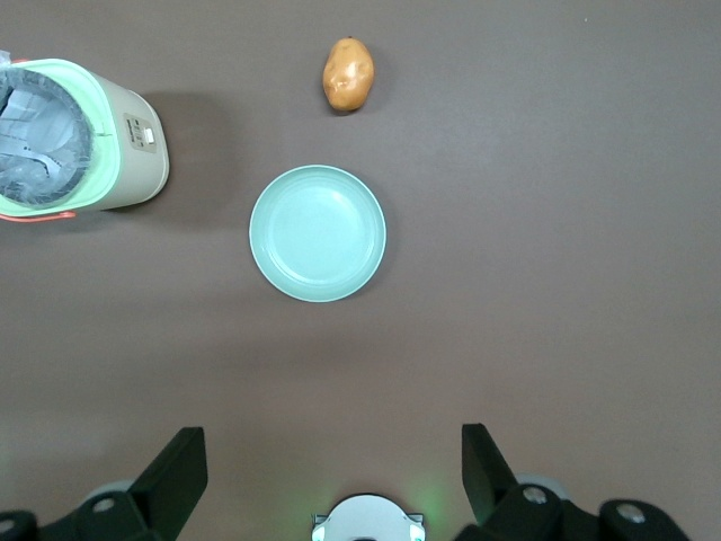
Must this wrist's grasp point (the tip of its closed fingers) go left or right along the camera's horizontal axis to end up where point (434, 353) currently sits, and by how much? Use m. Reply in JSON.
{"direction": "right", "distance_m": 0.117}

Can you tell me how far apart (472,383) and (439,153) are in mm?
358

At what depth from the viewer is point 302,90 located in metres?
0.621

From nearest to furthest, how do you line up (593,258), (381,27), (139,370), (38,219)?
(38,219) < (381,27) < (593,258) < (139,370)

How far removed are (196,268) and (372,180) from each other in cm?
30.0

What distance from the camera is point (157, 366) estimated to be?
693 millimetres

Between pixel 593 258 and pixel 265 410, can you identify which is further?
pixel 265 410

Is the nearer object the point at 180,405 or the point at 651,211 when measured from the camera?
the point at 651,211

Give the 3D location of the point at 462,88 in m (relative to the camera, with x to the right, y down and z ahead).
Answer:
(0.138, -0.260, 0.615)

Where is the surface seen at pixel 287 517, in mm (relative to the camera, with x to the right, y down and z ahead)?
(-132, 418, 730)

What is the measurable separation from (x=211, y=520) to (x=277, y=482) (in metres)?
0.138

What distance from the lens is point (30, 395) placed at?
70.7 centimetres

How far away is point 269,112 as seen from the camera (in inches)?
24.67

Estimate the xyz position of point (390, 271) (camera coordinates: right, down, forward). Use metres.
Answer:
(0.037, 0.000, 0.659)

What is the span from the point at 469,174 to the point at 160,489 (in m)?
0.597

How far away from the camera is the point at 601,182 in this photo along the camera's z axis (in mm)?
630

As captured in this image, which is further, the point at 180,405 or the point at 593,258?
the point at 180,405

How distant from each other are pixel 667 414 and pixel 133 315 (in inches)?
33.92

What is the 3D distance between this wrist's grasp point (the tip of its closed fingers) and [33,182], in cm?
50.5

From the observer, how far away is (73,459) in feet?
2.374

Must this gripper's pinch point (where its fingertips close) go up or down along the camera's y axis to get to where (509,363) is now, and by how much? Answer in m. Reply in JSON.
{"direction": "down", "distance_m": 0.091}

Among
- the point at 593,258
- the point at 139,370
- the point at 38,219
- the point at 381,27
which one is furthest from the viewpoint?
the point at 139,370

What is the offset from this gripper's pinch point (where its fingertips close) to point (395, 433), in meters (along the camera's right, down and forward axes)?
(0.059, 0.209, 0.546)

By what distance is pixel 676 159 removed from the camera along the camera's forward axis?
0.623 meters

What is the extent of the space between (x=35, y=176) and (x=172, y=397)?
0.387m

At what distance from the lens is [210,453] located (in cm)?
71.5

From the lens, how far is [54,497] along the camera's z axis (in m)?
0.736
